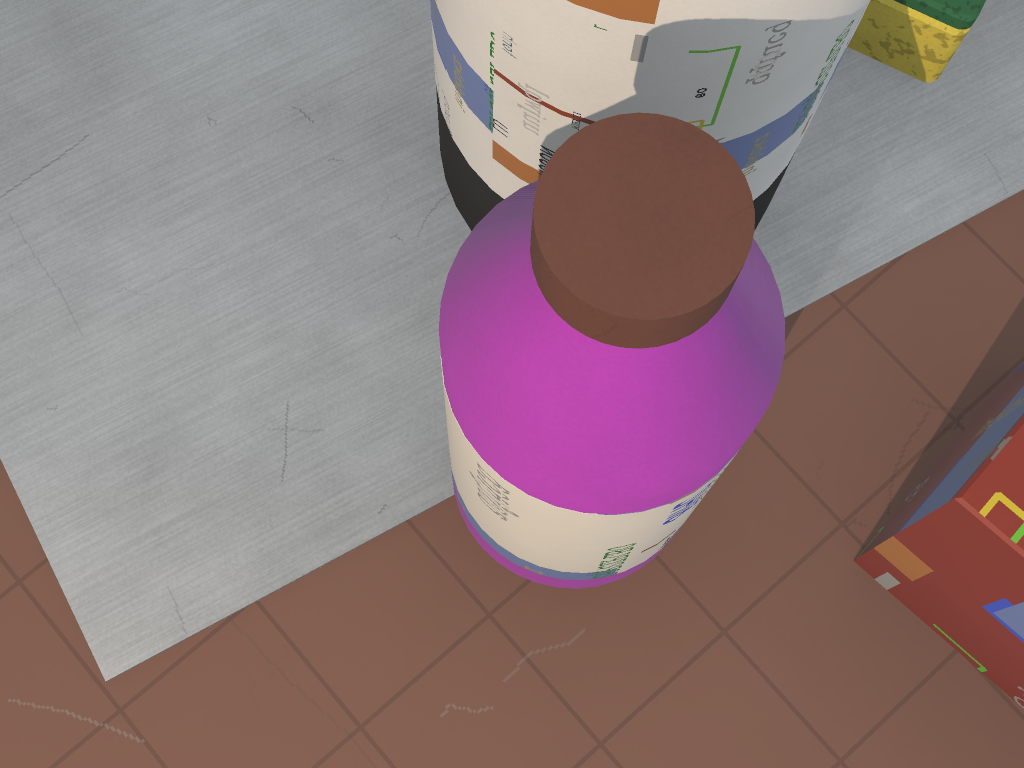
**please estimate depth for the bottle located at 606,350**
Around 21.1 cm

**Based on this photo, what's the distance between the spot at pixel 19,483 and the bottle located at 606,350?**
Around 19.2 cm

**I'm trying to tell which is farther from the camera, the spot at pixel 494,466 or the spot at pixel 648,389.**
The spot at pixel 494,466

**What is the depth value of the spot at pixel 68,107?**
Around 37.4 cm

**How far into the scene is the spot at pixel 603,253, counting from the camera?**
Around 19.5 cm

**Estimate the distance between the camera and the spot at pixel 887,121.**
Around 37.8 cm

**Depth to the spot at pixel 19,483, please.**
Around 34.8 cm

